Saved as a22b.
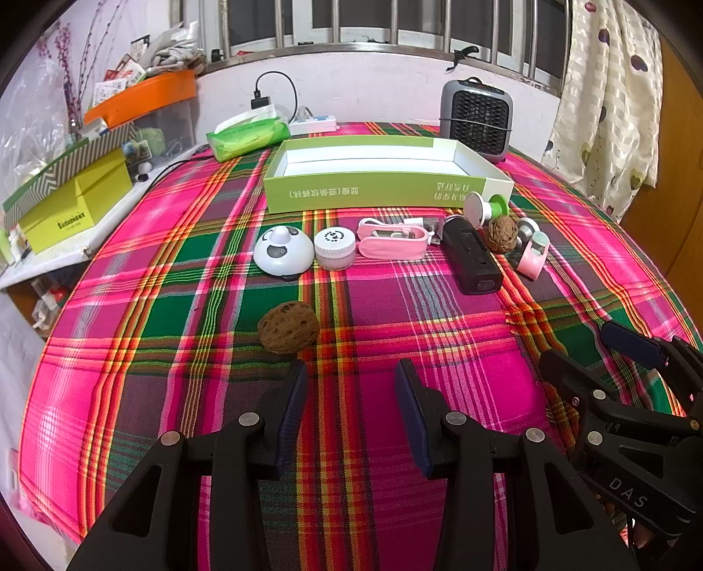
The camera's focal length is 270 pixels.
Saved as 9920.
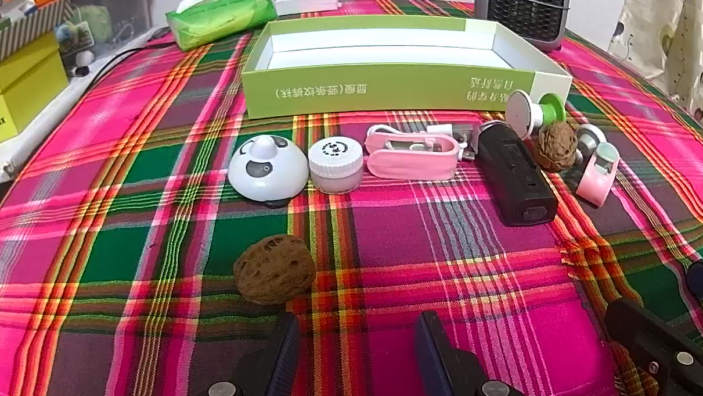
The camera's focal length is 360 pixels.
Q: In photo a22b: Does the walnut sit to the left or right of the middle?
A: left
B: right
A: B
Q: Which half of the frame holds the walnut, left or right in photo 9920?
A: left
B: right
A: B
